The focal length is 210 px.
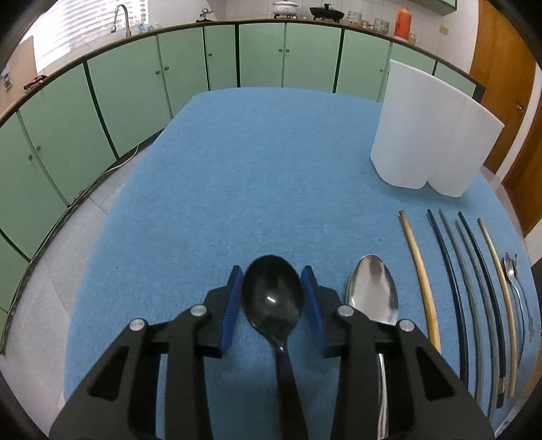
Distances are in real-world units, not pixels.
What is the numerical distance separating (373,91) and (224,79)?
1272 mm

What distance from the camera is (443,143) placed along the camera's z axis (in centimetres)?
14.0

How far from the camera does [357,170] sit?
0.20 metres

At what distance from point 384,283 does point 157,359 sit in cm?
12.2

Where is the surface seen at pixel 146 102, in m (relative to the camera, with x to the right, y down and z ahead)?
(-0.781, -0.743, 0.953)

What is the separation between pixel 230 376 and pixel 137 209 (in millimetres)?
154

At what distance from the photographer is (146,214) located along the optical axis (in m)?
0.15

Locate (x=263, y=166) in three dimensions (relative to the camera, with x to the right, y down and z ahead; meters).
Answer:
(-0.008, -0.053, 0.194)

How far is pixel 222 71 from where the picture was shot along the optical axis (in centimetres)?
142.9

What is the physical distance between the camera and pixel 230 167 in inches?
7.57

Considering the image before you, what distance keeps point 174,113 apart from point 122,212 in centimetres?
141.3

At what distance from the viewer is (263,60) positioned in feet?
4.66

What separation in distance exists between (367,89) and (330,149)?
1557mm

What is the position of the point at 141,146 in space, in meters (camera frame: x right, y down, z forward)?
(-0.867, -0.506, 1.117)

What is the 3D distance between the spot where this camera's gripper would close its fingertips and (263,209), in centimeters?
5.5

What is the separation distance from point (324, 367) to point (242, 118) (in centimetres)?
29.0

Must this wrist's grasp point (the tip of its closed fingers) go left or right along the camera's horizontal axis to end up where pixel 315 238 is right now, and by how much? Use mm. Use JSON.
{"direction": "right", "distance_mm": 31}

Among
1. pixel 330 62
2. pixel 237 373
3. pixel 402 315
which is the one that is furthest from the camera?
pixel 330 62

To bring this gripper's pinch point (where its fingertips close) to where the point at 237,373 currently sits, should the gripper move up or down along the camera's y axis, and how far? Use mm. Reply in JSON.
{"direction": "down", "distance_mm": 46}

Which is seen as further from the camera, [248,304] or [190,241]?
[190,241]

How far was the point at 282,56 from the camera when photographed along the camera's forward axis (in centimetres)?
133.3

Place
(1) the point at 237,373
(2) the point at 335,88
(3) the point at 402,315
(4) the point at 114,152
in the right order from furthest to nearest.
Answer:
(2) the point at 335,88 > (4) the point at 114,152 > (3) the point at 402,315 > (1) the point at 237,373

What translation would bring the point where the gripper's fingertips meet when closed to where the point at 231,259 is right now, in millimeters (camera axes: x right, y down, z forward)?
(-26, -11, 4)

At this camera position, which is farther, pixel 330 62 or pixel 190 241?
pixel 330 62

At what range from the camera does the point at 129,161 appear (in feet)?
3.48

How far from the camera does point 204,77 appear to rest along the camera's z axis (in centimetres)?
128.8

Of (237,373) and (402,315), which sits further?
(402,315)
